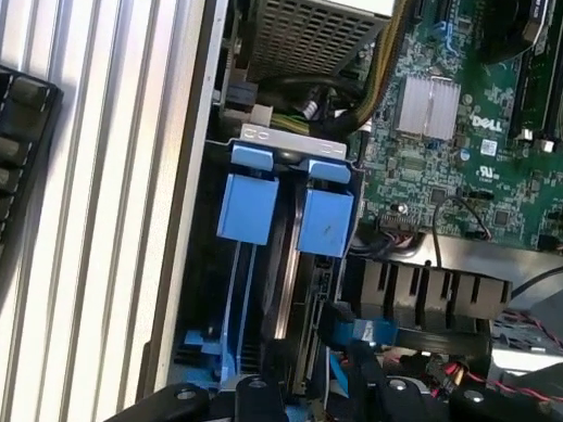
Find the distance between the point at column 470, row 81 and the camera.
Options: 28.1 inches | 13.1 inches | 60.2 inches
13.1 inches
Find the distance between the point at column 195, row 3 and the camera.
Options: 12.8 inches | 30.4 inches | 19.7 inches | 46.8 inches
12.8 inches
Find the distance between the point at column 377, row 3 and the camera.
Options: 3.8 inches | 6.7 inches
6.7 inches
Find the distance between the point at column 534, row 285 and the camera.
Options: 14.0 inches | 6.3 inches | 9.4 inches
14.0 inches
Find the distance between the point at column 470, row 393 and the camera.
Options: 3.9 inches | 6.7 inches
3.9 inches
Find the distance between the point at column 289, row 1 and the camera.
Options: 14.8 inches | 3.1 inches | 6.8 inches
6.8 inches
